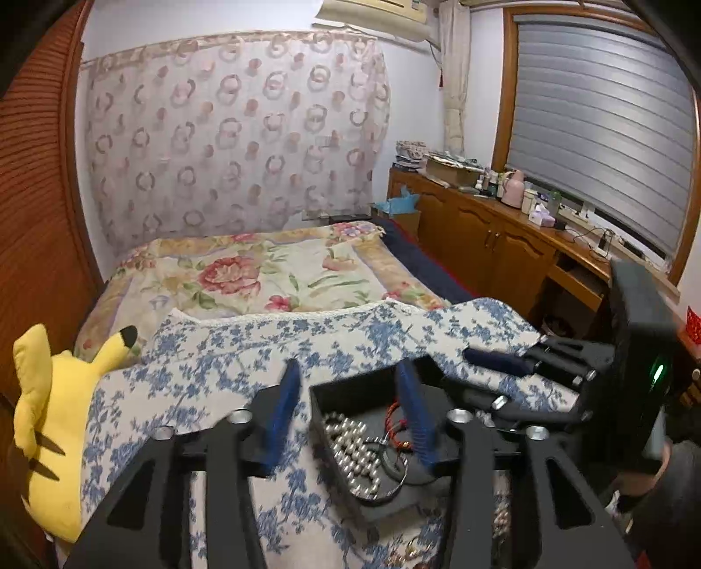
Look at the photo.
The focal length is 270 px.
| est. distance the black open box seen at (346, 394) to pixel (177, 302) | 81.0 cm |
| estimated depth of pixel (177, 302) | 79.1 cm |
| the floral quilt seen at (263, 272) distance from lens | 101.5 cm |
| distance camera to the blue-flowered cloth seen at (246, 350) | 32.1 cm |
